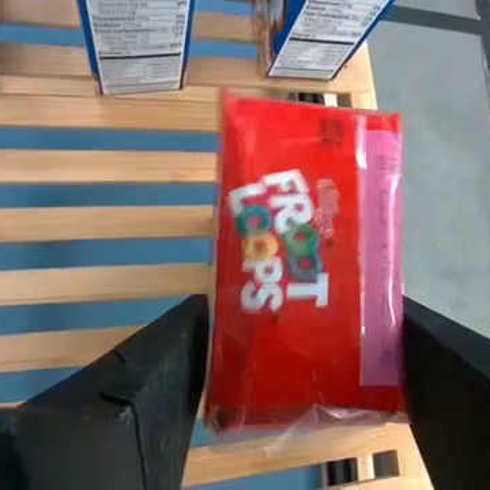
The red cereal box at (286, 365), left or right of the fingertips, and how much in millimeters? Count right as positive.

-6

